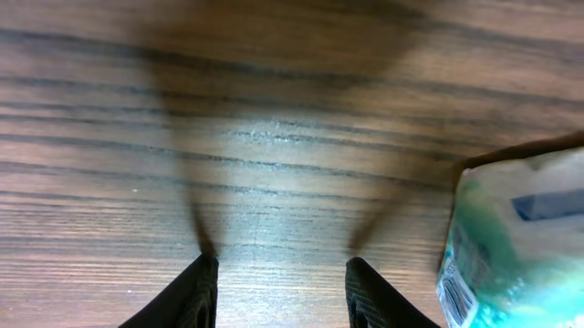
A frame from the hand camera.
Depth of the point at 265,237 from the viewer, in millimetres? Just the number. 88
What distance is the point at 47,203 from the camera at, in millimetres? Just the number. 73
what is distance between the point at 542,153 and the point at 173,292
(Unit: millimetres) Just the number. 87
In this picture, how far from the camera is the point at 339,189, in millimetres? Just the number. 71
